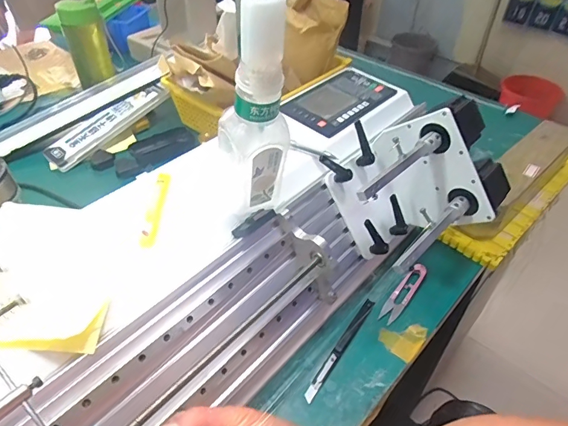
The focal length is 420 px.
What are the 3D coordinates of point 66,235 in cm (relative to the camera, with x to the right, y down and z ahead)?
(-21.0, 2.2, 40.7)

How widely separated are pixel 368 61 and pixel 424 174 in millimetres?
567

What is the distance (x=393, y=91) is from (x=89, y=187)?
0.493 m

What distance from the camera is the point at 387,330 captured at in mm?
494

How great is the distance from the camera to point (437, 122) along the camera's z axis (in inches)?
17.84

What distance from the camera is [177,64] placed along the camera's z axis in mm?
684

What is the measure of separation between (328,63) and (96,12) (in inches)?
16.64

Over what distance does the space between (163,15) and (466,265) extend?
750 mm

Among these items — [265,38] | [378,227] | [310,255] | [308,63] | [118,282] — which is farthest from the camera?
[308,63]

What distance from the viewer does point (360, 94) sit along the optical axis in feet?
1.991

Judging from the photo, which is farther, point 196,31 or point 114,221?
point 196,31

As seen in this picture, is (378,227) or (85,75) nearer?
(378,227)

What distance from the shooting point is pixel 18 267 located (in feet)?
1.238

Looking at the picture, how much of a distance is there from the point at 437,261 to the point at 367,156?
182 millimetres

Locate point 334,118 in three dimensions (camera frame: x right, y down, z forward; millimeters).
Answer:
(66, -125, 558)

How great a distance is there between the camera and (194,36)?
2.933 feet

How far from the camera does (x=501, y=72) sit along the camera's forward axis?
217.2 cm

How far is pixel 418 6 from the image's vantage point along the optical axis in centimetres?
204.7

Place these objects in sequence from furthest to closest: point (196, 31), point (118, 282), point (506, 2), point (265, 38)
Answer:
point (506, 2) → point (196, 31) → point (118, 282) → point (265, 38)

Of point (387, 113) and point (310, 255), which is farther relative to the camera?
point (387, 113)

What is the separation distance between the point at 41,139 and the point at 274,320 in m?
0.594

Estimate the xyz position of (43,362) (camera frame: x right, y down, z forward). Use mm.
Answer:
(-191, 119, 335)

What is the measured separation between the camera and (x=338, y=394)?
17.36 inches
